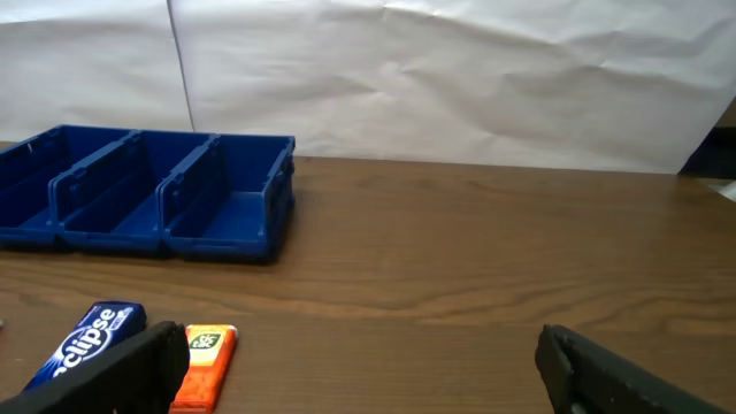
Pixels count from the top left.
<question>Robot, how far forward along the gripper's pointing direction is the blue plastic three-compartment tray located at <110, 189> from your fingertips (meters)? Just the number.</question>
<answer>0.298</answer>
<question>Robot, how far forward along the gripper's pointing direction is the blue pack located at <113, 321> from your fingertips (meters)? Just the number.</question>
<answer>0.130</answer>
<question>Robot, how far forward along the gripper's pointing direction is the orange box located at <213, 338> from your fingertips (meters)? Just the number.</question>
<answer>0.127</answer>
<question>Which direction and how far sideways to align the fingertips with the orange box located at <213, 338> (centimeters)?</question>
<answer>11.7 to the left</answer>
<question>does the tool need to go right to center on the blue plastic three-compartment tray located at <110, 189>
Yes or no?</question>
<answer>no</answer>
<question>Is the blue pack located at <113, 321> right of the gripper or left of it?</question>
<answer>left</answer>
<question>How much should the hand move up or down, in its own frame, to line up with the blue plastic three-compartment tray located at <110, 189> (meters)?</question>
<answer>0.102 down</answer>
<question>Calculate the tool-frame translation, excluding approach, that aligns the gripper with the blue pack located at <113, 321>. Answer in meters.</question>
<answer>0.192 to the left, 0.132 down</answer>
